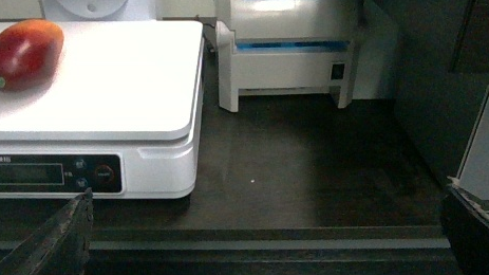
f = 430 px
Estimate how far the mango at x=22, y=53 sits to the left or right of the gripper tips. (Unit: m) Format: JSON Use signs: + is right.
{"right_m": -0.194}
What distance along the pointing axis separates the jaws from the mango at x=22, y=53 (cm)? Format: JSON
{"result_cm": 28.2}
